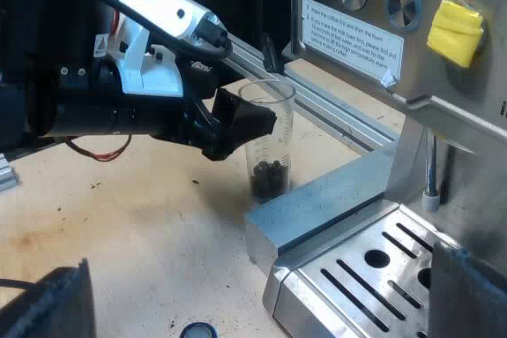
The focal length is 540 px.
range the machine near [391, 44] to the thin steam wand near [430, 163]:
17 cm.
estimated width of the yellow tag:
2 cm.
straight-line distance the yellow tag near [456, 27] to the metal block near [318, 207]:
27 cm.
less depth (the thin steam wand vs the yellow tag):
The yellow tag.
